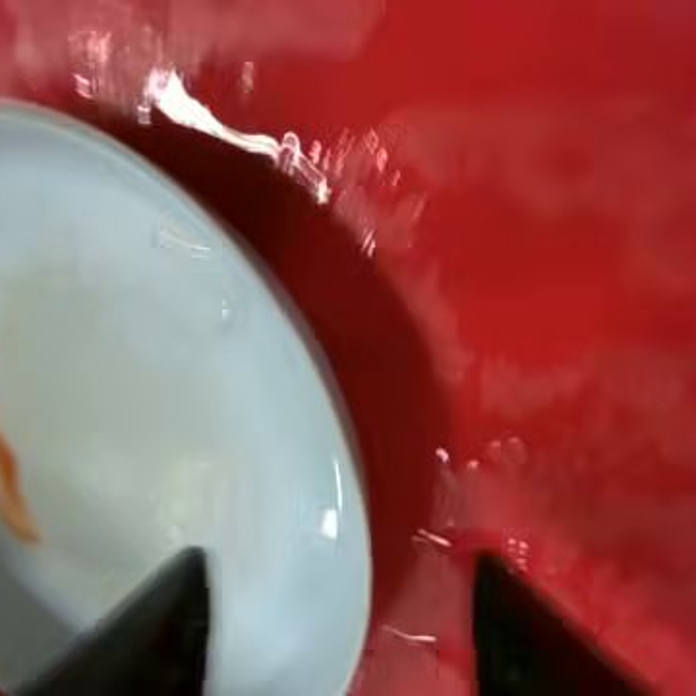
- Along the approach direction, how far must the gripper still advance to reach the red tray at (x=619, y=269), in centimetres?
= 3.8
- Quick one: lateral offset from the jaws to the red tray at (x=619, y=269), in centimetres?
= 5.1 right
